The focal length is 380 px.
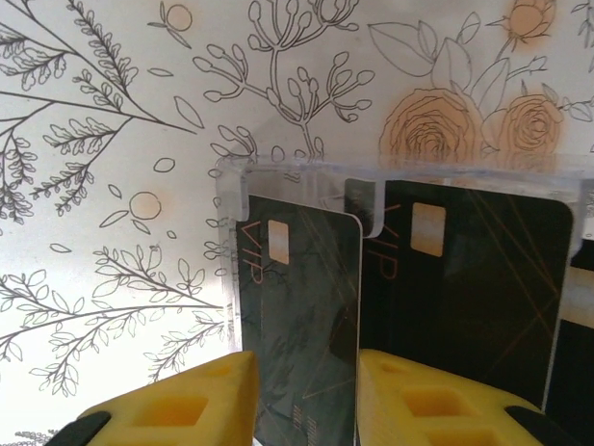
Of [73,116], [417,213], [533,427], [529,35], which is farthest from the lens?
[529,35]

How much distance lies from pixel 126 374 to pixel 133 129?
8.0 cm

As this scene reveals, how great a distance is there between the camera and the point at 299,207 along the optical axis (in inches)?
3.59

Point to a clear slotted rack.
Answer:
(232, 186)

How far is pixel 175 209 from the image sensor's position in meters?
0.12

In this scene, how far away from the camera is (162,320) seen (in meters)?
0.12

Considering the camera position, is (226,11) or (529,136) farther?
(529,136)

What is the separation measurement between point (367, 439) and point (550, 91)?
13.6cm

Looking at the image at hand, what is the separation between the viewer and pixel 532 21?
12.8 cm

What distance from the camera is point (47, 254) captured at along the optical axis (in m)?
0.11

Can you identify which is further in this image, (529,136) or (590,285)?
(529,136)

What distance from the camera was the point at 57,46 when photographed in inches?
3.96

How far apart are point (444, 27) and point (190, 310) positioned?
126 millimetres

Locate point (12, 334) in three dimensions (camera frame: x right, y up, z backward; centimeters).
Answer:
(-8.7, -3.4, -11.5)

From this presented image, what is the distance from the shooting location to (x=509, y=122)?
0.444 feet

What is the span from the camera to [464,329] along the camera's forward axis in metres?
0.08

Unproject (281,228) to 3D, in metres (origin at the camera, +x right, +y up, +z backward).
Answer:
(-0.004, -0.002, -0.097)

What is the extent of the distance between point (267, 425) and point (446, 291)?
74 mm
